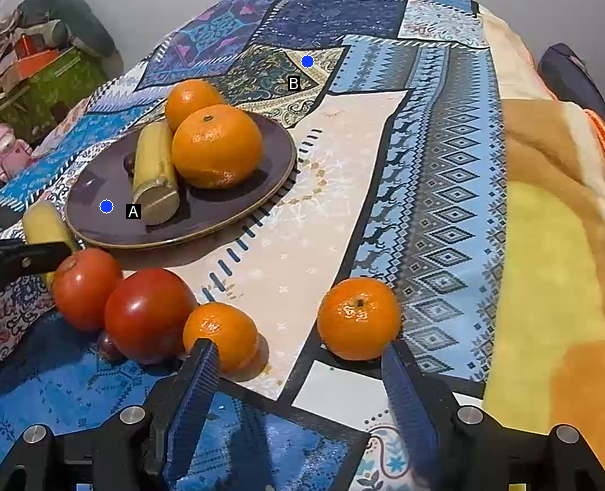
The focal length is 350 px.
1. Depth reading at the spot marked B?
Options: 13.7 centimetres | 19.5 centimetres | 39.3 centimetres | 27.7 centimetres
39.3 centimetres
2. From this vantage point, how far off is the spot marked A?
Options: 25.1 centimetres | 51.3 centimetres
25.1 centimetres
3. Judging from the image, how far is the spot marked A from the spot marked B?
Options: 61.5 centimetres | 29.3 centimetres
29.3 centimetres
